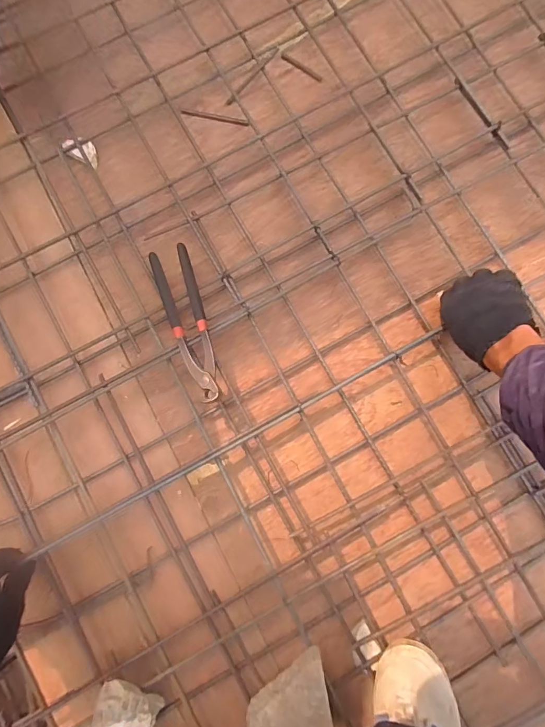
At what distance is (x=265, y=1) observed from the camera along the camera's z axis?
66.3 cm

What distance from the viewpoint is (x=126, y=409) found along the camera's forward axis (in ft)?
1.833

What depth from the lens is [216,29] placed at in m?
0.648

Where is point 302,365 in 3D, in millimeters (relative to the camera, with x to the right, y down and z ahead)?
(41, 4, 579)

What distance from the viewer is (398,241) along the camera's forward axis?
2.019 feet

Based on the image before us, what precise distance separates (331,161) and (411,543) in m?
0.570

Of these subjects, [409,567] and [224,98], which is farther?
[224,98]

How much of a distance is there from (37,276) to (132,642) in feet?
1.696

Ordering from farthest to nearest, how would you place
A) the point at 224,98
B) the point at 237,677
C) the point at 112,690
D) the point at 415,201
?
the point at 224,98 > the point at 415,201 > the point at 237,677 > the point at 112,690

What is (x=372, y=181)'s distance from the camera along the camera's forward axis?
0.620m

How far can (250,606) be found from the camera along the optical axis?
52.4 centimetres

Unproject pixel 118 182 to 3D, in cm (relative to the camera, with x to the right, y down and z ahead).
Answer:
(-24.6, -28.5, 63.3)

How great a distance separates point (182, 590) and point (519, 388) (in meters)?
0.453

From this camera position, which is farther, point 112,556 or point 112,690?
point 112,556

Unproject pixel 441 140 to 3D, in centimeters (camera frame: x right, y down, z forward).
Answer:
(25.4, -33.7, 63.5)

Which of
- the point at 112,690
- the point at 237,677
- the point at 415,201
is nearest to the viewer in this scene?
the point at 112,690

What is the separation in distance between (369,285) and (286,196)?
0.617ft

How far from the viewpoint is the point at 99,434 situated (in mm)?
537

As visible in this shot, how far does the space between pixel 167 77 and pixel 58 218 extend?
0.279 metres

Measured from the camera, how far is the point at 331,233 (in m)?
0.608

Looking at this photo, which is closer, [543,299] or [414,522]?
[414,522]

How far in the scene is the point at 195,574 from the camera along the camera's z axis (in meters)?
0.501

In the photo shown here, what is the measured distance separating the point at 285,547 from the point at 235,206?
1.633 feet
